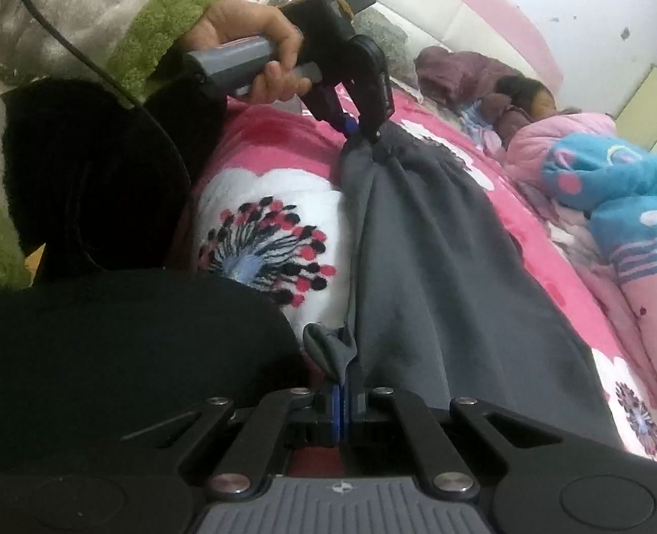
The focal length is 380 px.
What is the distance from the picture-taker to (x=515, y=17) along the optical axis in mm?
1150

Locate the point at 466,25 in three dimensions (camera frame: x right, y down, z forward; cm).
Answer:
(48.8, -88.5, 111.0)

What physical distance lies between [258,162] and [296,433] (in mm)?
264

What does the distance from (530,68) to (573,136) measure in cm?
79.8

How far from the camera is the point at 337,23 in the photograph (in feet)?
0.873

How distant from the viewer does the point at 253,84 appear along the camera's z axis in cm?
27.1

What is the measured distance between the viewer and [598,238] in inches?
25.28

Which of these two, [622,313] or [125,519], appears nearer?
[125,519]

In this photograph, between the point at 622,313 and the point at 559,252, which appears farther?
the point at 559,252

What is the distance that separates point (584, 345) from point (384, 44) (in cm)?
88.9

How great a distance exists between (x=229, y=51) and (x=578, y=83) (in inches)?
80.44

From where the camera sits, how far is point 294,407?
0.101 m

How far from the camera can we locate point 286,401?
0.324 ft

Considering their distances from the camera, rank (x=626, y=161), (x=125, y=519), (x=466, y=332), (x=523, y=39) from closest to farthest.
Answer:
(x=125, y=519) → (x=466, y=332) → (x=626, y=161) → (x=523, y=39)

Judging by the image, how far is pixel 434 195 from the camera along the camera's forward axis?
0.347 m

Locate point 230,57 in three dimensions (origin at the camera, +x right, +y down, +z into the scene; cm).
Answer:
(-7.2, -15.3, 24.0)

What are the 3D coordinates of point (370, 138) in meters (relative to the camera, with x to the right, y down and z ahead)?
(0.040, -0.127, 0.359)

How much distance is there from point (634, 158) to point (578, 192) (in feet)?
0.592

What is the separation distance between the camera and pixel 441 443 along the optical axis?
70 millimetres

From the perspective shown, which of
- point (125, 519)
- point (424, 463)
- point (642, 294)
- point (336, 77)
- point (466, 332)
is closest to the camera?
point (125, 519)

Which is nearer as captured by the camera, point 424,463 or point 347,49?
point 424,463

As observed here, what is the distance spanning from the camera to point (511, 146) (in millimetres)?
974

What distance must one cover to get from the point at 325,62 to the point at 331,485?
0.328m
